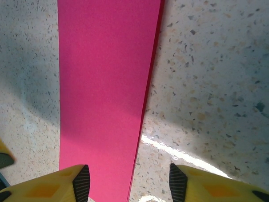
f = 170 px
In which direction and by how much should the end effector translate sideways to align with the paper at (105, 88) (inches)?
0.8 left

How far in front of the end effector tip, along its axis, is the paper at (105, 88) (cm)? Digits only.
6.3

